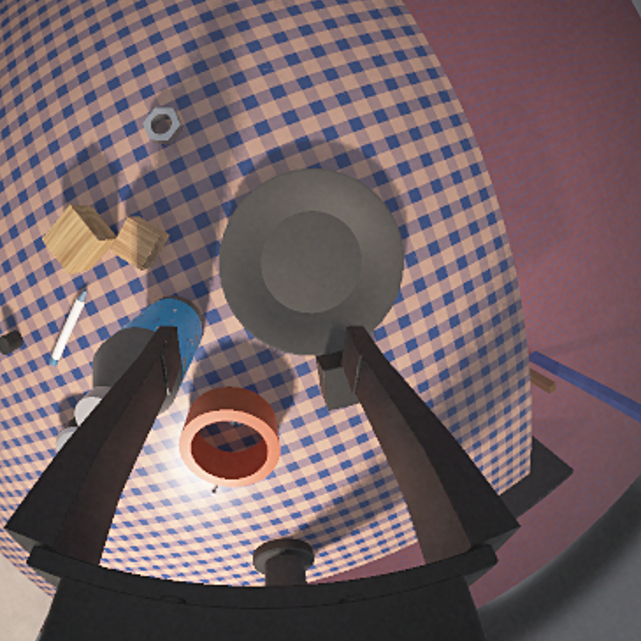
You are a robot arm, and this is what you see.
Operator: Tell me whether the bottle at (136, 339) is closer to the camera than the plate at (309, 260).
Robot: yes
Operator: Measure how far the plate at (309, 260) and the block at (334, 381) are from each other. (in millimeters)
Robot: Roughly 116 millimeters in a straight line.
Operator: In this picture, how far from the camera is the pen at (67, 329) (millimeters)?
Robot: Estimated at 277 millimeters.
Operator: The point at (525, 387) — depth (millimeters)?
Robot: 426 millimeters.
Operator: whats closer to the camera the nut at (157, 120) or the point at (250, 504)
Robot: Pretty sure it's the nut at (157, 120).
